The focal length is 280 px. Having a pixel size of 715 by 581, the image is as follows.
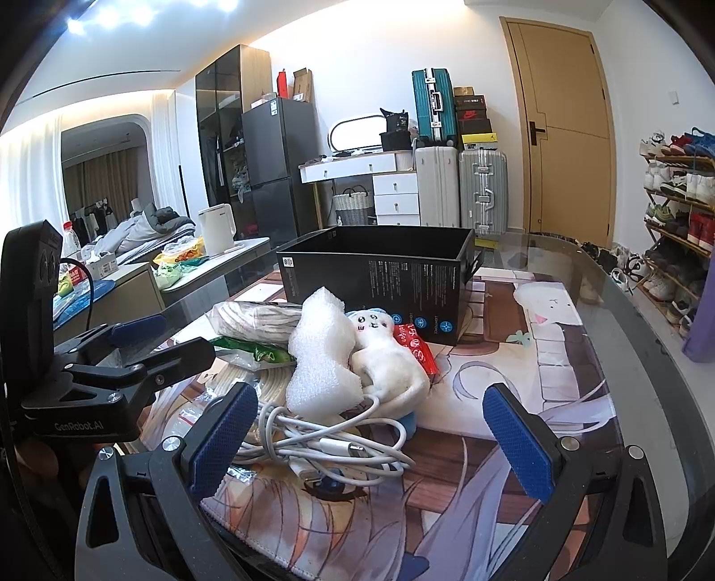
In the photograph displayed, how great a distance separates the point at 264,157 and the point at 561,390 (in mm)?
2649

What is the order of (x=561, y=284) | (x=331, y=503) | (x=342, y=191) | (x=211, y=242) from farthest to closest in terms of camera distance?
(x=342, y=191)
(x=211, y=242)
(x=561, y=284)
(x=331, y=503)

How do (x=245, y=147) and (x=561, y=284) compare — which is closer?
(x=561, y=284)

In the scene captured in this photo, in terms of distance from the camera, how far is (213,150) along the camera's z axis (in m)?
2.279

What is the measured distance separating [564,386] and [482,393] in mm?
66

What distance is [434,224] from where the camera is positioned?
1910mm

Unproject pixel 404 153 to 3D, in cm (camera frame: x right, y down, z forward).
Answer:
(24.2, -114.0, 176.1)

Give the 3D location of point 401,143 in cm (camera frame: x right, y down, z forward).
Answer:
(22.5, -122.7, 175.3)

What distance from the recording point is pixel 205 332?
27.5 cm

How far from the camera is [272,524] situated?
0.098 metres

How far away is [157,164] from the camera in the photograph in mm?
2266

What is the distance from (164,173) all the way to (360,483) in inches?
153.45

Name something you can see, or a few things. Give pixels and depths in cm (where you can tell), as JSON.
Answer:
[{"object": "bagged striped cloth", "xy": [255, 315], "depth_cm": 16.4}, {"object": "red packet", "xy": [418, 353]}, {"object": "white plush toy", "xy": [384, 358], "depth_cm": 15.1}, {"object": "printed mat", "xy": [545, 380], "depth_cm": 16.9}, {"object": "green packet", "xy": [259, 353], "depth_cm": 16.9}, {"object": "open black box", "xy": [380, 273], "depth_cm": 21.2}]

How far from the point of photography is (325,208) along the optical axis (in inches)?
95.68

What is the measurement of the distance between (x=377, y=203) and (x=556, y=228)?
1.569 meters

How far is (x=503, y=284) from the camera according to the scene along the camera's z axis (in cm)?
31.6

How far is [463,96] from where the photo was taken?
4.886ft

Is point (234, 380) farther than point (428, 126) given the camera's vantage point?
No
